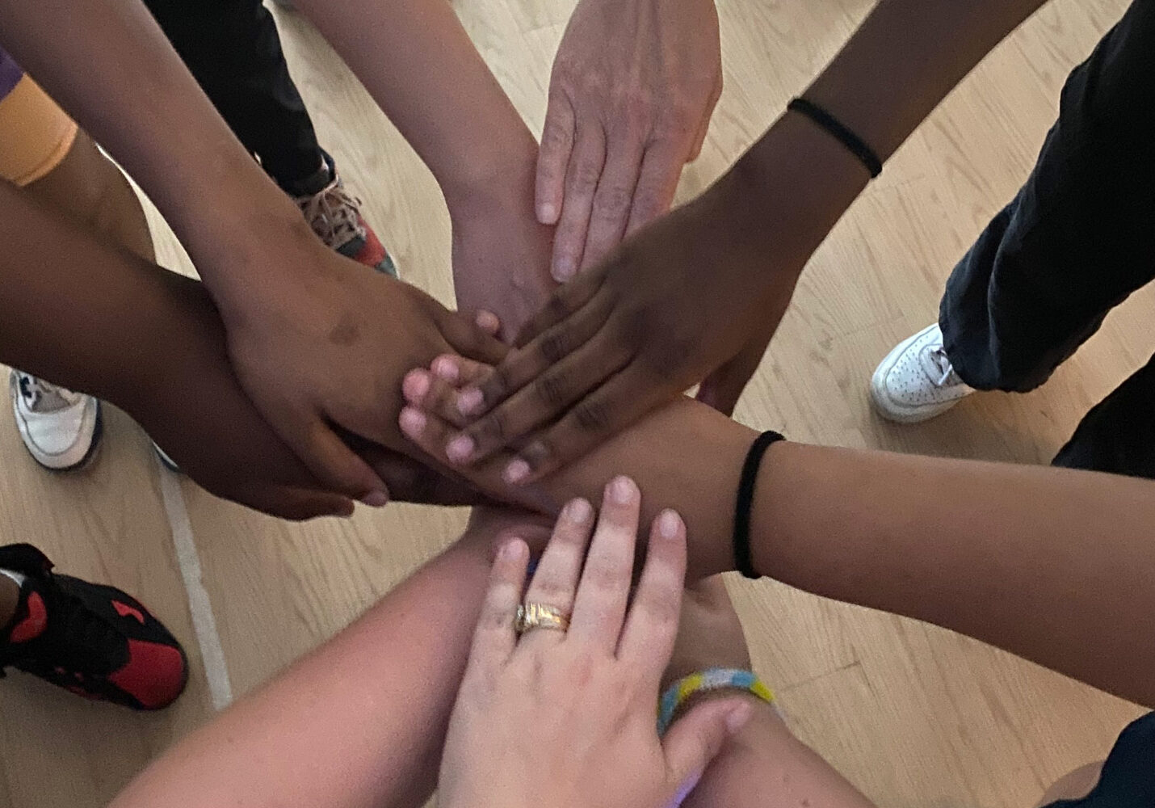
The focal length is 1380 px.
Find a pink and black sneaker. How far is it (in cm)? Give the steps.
Location: (340, 219)
Edge pixels: (308, 178), (394, 276)
Size in the image = sqrt((394 - 308)^2 + (276 - 178)^2) = 130 px
Actual size: about 13.7 cm
Depth = focal length * actual size / size in the image = 1380 * 13.7 / 130 = 145.4 cm
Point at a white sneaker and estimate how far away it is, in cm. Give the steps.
Location: (917, 379)
Edge pixels: (881, 415), (945, 351)
Size in the image = sqrt((945 - 881)^2 + (415 - 351)^2) = 91 px
Actual size: about 9.2 cm
Depth = focal length * actual size / size in the image = 1380 * 9.2 / 91 = 139.5 cm
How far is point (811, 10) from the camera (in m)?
1.723
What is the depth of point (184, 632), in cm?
136.6
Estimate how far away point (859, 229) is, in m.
1.568
